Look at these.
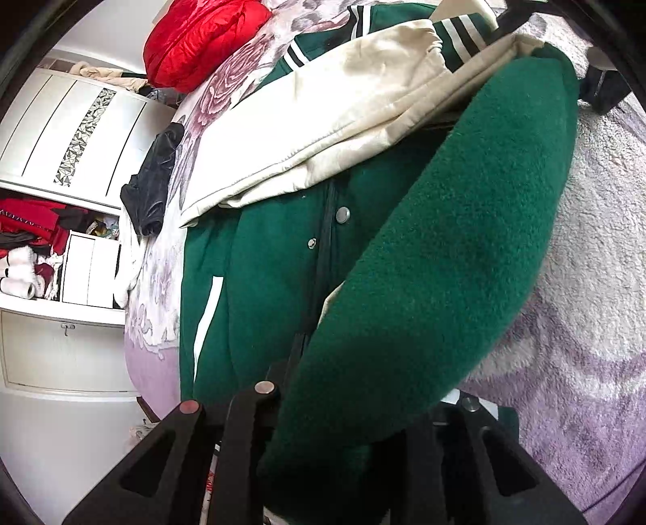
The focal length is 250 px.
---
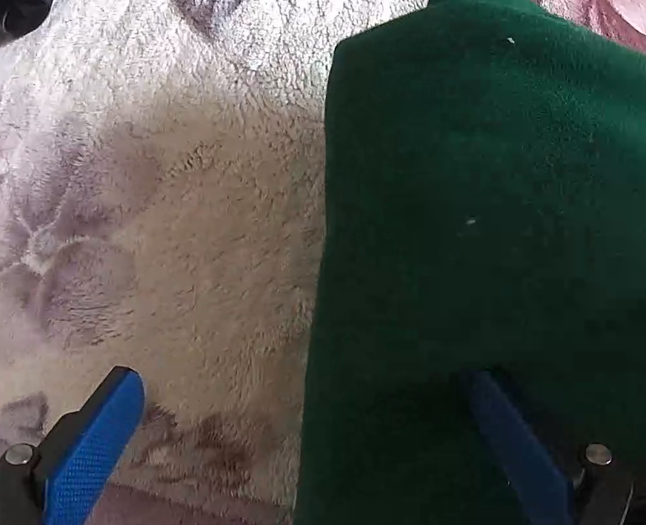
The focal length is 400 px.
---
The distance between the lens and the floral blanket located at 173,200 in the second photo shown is 20.6 centimeters.
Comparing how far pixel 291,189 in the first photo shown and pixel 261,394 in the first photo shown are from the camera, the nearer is pixel 261,394 in the first photo shown.
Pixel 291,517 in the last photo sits 18.3 centimeters from the camera.
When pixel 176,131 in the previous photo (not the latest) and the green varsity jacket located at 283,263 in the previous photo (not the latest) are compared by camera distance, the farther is pixel 176,131 in the previous photo (not the latest).
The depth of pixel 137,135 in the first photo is 113.5 centimeters.
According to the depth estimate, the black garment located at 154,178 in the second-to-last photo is 61.0 centimeters from the camera.
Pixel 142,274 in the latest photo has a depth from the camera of 20.0 centimeters.
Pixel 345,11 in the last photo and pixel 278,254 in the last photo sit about 16.6 centimeters from each other.
